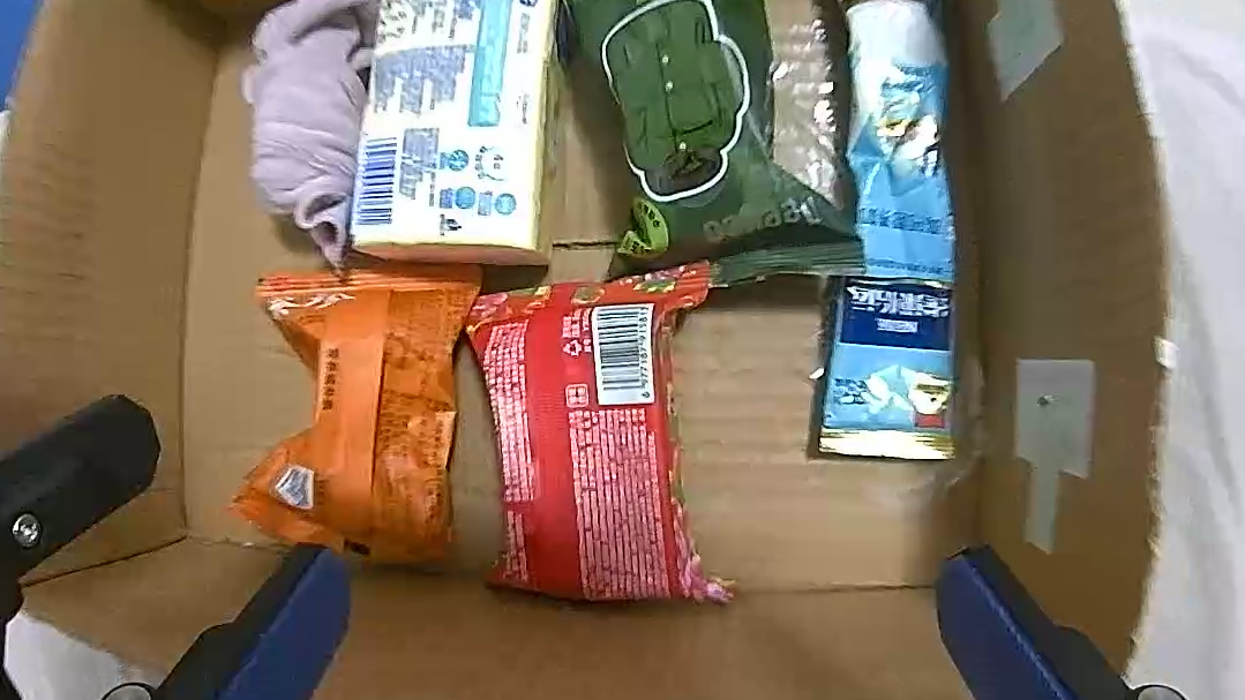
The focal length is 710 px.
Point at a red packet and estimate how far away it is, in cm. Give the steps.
Location: (590, 442)
Opposite edges: (586, 283), (609, 602)
Size in pixels = sqrt((609 - 586)**2 + (602 - 283)**2) = 320 px
Real size ~ 9.2 cm
Depth = focal length * real size / size in pixels = 710 * 9.2 / 320 = 20.4 cm
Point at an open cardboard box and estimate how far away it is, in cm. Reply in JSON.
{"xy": [94, 257], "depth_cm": 20.1}
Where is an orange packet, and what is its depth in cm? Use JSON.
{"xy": [370, 419], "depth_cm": 19.5}
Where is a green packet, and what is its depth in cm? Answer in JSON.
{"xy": [694, 84], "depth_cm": 17.9}
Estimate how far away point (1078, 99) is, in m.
0.140
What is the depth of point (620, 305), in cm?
19.5
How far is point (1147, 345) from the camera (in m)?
0.119
